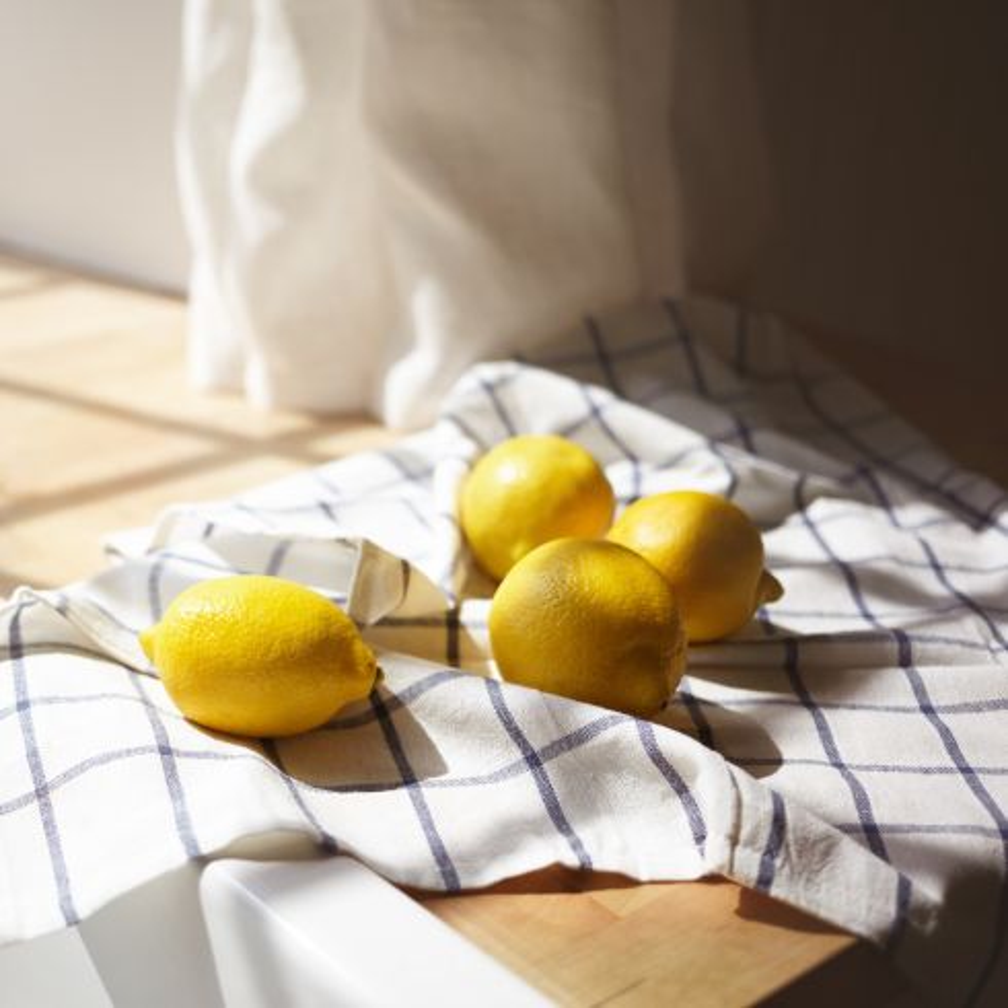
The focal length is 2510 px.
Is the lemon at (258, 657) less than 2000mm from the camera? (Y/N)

Y

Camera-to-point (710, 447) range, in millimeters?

About 1258mm

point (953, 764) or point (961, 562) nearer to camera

Point (953, 764)

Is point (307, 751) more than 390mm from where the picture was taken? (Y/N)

Y

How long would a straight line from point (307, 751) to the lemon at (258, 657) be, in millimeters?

About 48mm

